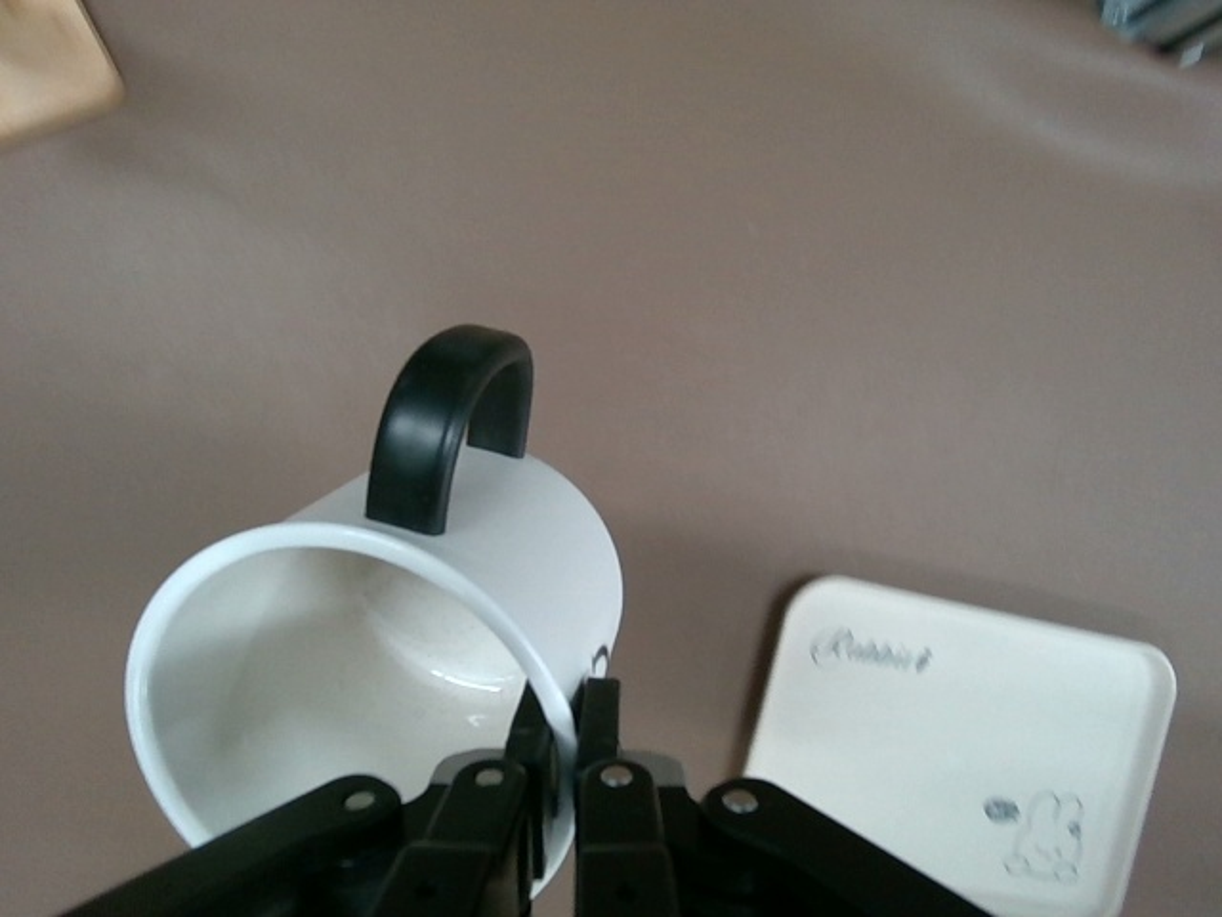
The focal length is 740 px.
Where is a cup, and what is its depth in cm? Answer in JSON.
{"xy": [363, 635], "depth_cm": 20.3}
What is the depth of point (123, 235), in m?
0.423
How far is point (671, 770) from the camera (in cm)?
12.7
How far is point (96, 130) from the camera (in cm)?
41.8
